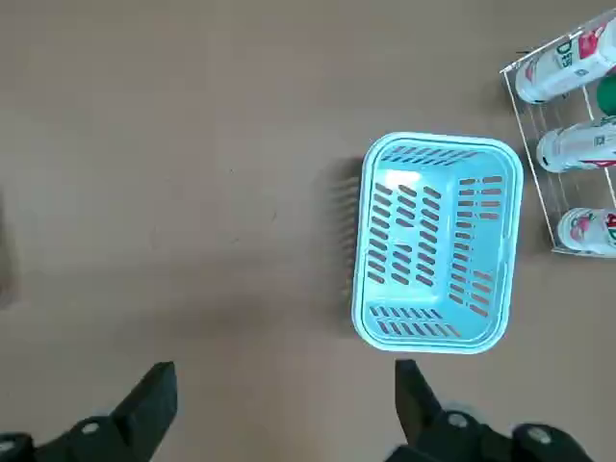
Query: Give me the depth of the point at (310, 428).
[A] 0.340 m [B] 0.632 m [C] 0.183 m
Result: B
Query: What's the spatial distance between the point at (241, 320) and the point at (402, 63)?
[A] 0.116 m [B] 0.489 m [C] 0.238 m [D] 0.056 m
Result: B
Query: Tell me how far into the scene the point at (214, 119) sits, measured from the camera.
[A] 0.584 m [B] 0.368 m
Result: A
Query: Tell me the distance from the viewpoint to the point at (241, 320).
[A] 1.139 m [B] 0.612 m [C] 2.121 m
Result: B
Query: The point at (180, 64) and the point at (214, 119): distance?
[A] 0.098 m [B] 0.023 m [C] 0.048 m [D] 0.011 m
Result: A
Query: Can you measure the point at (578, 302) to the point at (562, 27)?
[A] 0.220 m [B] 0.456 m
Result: B
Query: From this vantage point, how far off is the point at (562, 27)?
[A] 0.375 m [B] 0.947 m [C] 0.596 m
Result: C
